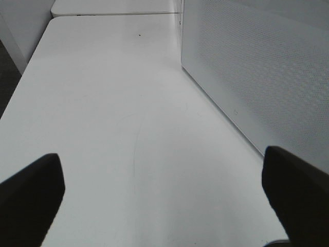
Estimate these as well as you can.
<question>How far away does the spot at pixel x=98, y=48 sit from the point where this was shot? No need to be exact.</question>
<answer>~60cm</answer>
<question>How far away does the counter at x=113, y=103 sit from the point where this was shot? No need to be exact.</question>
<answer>~49cm</answer>
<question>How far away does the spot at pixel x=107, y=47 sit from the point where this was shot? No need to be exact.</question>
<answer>~60cm</answer>
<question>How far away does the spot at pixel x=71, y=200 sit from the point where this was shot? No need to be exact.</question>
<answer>~37cm</answer>
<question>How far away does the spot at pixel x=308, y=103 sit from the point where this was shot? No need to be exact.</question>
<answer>~28cm</answer>
